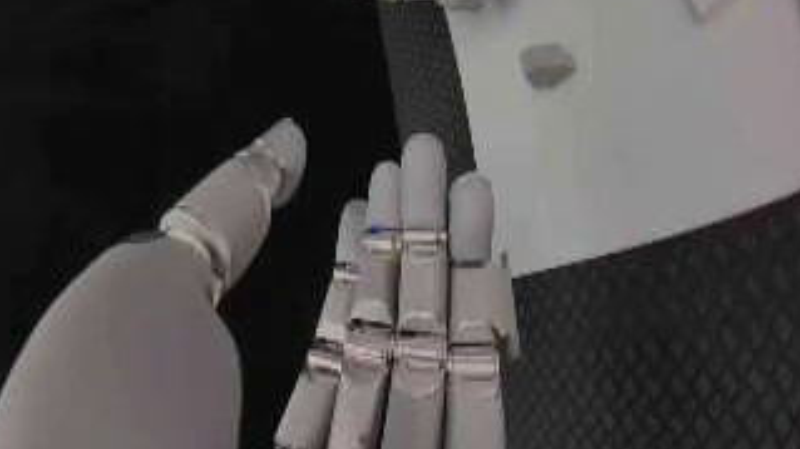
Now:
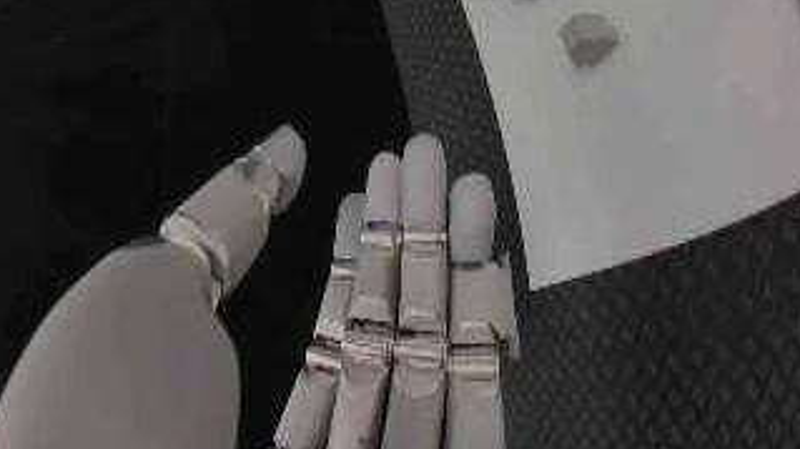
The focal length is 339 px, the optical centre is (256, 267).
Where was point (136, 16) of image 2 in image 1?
out of view
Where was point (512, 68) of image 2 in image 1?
[484, 81]
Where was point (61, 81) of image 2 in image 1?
[63, 55]
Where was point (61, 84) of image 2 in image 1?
[63, 57]
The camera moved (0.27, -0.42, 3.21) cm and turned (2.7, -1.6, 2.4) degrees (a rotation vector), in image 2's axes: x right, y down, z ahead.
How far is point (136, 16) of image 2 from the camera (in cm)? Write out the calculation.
Match in image 1: out of view, so can't triangulate
Estimated depth ~ 83.8 cm
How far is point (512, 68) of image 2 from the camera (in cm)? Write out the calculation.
Match in image 1: (484, 81)
Lens distortion: too large to triangulate
Estimated depth ~ 15.6 cm
